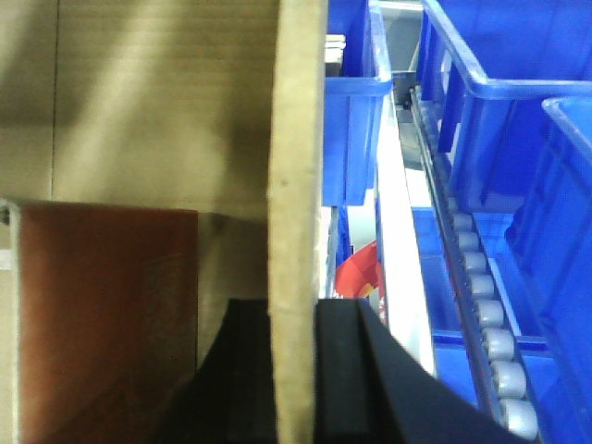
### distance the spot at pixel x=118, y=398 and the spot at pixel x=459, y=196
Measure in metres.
The distance separating the spot at pixel x=118, y=398 and the spot at pixel x=459, y=196 is roughly 0.495 m.

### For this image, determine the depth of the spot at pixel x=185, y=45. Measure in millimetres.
In this image, the depth of the spot at pixel x=185, y=45 is roughly 261 mm.

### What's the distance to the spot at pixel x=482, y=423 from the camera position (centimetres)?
Along the camera's viewing axis, the spot at pixel x=482, y=423 is 6.9 cm out.

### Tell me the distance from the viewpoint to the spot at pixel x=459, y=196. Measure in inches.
The z-distance from the camera to the spot at pixel x=459, y=196 is 23.2 in.

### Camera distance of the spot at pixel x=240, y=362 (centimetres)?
The camera is separated from the spot at pixel x=240, y=362 by 9.3 cm.

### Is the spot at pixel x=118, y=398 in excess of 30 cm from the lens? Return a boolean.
False

